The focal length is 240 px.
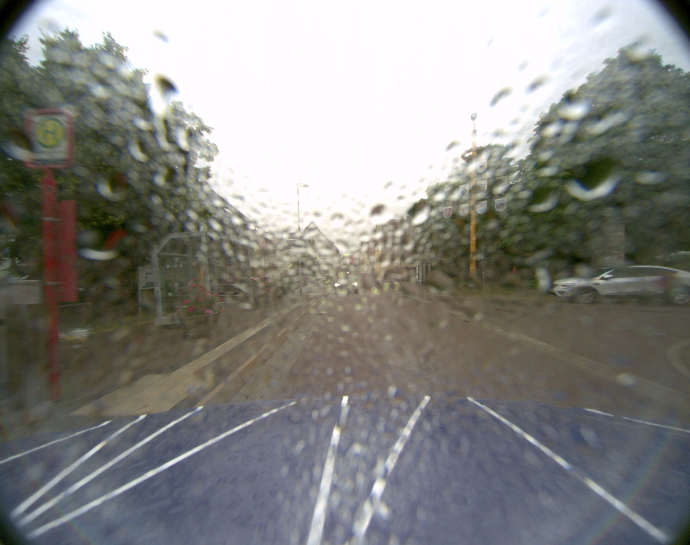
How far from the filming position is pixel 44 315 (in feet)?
8.21

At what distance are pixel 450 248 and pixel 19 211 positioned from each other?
2150 cm

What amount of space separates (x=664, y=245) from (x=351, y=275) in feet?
66.3

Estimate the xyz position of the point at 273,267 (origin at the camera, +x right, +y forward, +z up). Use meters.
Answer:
(-14.15, 47.24, 1.52)

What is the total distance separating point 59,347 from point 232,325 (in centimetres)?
434

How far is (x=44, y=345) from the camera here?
248cm

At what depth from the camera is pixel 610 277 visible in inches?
386

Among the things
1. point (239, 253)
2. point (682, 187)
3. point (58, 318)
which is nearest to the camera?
point (58, 318)

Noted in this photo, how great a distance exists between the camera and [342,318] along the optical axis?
841 cm

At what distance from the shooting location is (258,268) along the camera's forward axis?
42.4m

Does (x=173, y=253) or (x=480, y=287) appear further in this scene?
(x=480, y=287)

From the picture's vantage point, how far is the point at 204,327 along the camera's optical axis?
16.5 ft

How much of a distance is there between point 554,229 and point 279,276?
34.7 m

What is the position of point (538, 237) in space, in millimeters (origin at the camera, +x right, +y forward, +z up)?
(12290, 15517, 2395)

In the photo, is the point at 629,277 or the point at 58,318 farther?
the point at 629,277

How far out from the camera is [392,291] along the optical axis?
1967cm

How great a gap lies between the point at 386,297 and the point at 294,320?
316 inches

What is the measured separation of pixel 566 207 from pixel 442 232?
7.43 m

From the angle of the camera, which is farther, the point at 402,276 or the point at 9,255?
the point at 402,276

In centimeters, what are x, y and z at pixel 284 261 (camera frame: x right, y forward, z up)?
(-1021, 3983, 221)

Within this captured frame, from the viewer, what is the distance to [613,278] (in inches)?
385

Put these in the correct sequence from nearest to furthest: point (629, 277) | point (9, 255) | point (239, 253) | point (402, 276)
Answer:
point (9, 255) → point (629, 277) → point (239, 253) → point (402, 276)

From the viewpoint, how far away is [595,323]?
7.01m
